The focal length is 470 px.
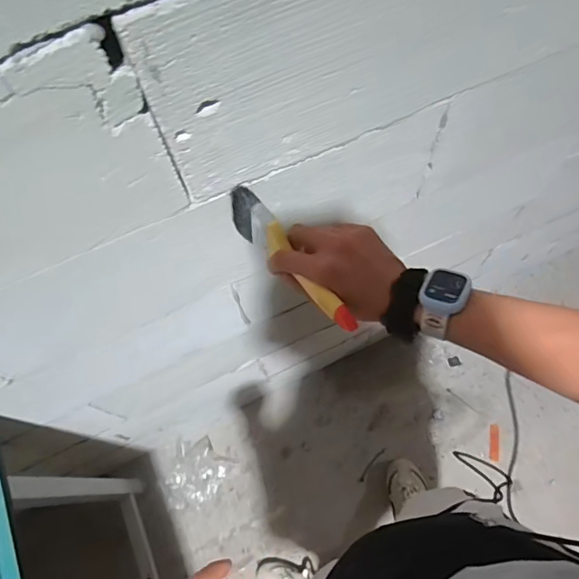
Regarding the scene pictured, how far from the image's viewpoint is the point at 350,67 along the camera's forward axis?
1.348 ft

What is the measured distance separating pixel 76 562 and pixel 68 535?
76 millimetres

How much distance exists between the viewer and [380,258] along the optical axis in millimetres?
425

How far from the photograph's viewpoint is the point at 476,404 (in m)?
1.34

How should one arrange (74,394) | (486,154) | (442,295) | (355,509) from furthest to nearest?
(355,509) > (486,154) > (74,394) > (442,295)

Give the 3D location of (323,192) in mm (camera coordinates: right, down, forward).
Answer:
(41, -116, 563)

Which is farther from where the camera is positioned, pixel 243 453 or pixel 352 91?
pixel 243 453

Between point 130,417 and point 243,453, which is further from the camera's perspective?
point 243,453

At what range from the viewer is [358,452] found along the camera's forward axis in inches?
51.90

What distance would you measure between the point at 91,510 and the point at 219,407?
46.9 cm

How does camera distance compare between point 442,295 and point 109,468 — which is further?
point 109,468

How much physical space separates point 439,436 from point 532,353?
1051 millimetres

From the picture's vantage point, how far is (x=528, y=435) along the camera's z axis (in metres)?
1.29

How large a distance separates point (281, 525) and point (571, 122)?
1.20 metres

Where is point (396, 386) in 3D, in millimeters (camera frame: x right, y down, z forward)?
(315, 286, 1392)

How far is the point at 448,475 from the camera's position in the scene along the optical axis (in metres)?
1.29

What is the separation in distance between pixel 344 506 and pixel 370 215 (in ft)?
3.07

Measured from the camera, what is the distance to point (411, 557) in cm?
44.6

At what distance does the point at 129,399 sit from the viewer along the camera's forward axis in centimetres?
92.7

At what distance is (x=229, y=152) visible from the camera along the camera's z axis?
0.43 meters

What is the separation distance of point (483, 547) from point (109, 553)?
1.27m

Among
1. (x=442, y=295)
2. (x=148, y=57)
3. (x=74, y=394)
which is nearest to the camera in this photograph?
(x=148, y=57)

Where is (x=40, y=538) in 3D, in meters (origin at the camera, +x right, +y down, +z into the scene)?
(-0.655, 0.655, 1.237)
